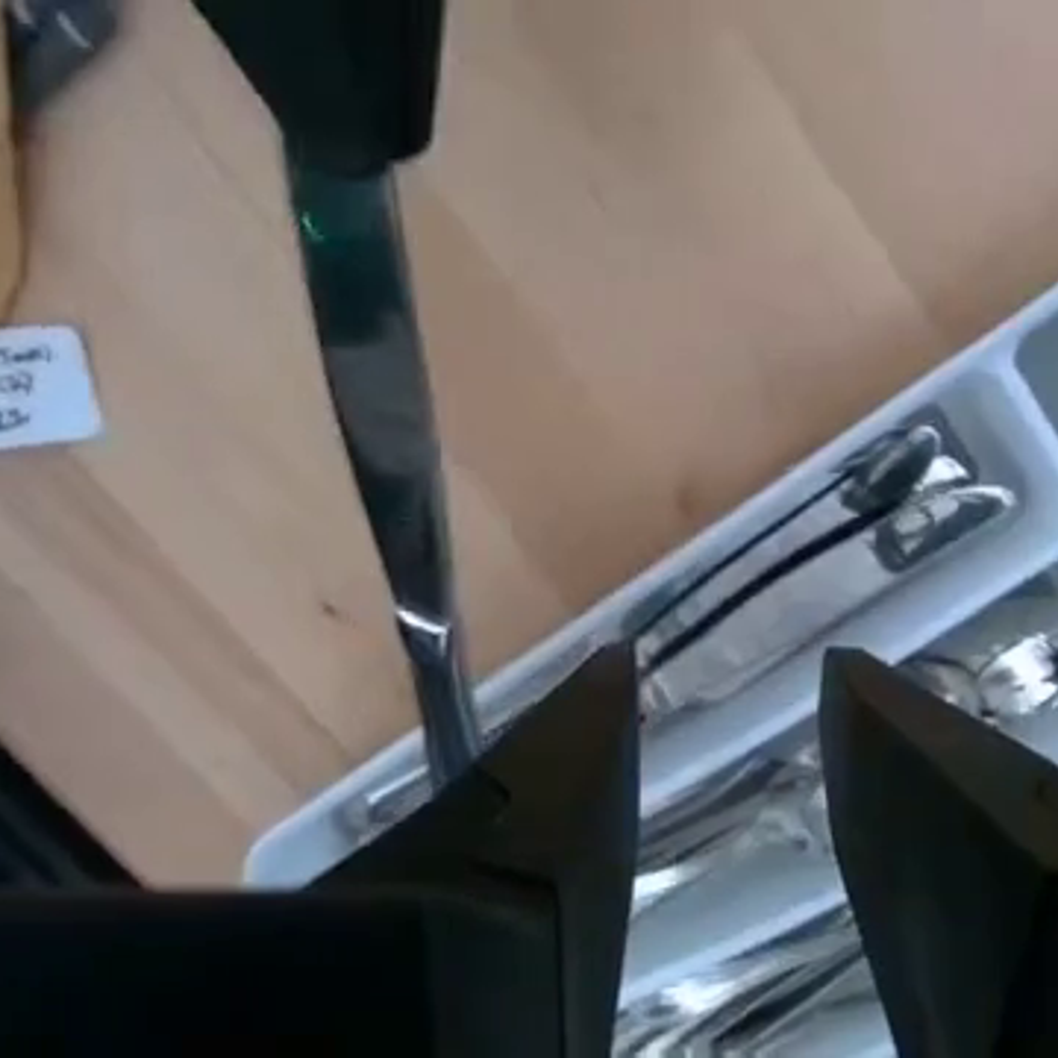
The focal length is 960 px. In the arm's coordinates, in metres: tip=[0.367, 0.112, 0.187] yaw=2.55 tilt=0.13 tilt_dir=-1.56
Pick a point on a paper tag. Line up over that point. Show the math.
Paper tag: at (1, 386)
Spot straight below the gripper: (734, 433)
Gap right in the image ≈ -0.219 m
Gap up in the image ≈ 0.013 m
Image right, in the arm's axes = (cos(yaw), sin(yaw)) = (cos(2.55), sin(2.55)) = (-0.830, 0.558)
Image up, in the arm's axes = (-sin(yaw), cos(yaw)) = (-0.558, -0.830)
Move = gap right · image right + gap up · image up = -0.219 · (-0.830, 0.558) + 0.013 · (-0.558, -0.830) = (0.175, -0.133) m
Goal = tip + move = (0.367, 0.112) + (0.175, -0.133) = (0.542, -0.021) m
Length of the move = √(0.175² + (-0.133)²) = 0.220 m
Lined up before the move (within 0.02 m)? 0.220 ≥ 0.02, so no
